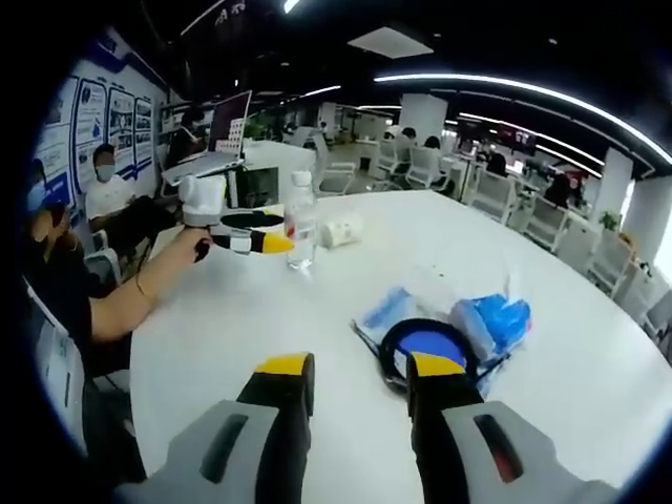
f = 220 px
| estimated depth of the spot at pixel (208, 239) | 0.29 m |
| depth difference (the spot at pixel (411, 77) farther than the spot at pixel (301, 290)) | 3.09 m |
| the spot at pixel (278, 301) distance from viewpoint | 0.34 m |
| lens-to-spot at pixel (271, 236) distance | 0.31 m |
